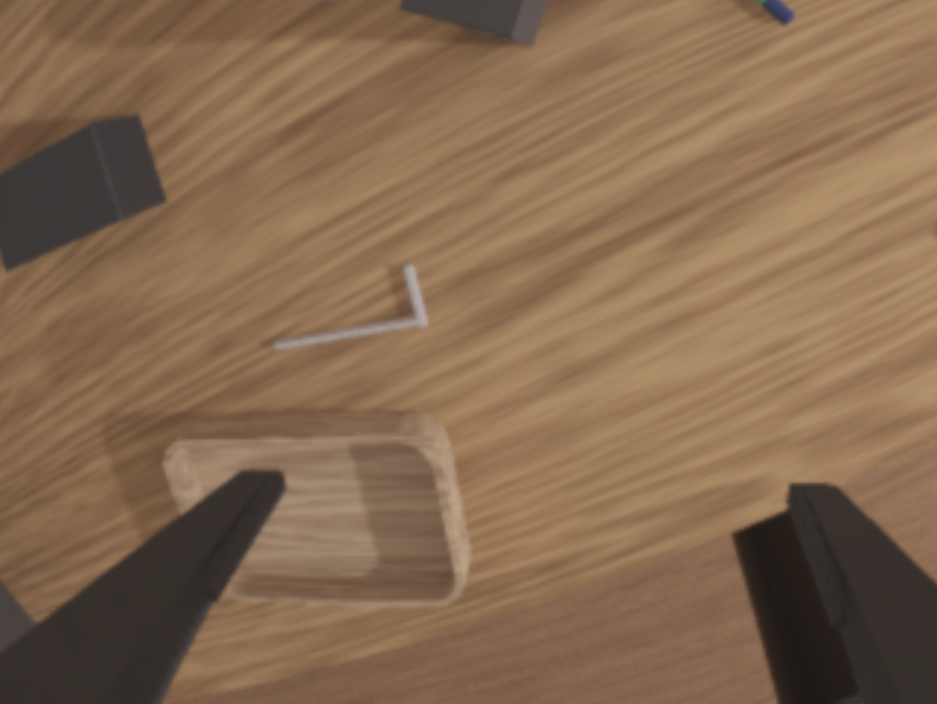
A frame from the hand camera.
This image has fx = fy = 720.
What's the approach distance from the fingertips to pixel (848,385)?
[A] 400 mm
[B] 805 mm
[C] 199 mm
[D] 99 mm
[C]

Do we move right or left to line up with the hex key at (371,327)?
[A] right
[B] left
[B]

Determine the vertical component, in the gripper camera image, of the tray at (339,504)'s offset from the gripper's pointing line.
[A] 146 mm down
[B] 146 mm up
[A]

You're trying to reach the tray at (339,504). Move left or right?
[A] right
[B] left
[B]

In this image, how far are the gripper's fingertips from pixel (330,304)?
[A] 26 mm
[B] 226 mm
[C] 110 mm
[D] 53 mm
[B]

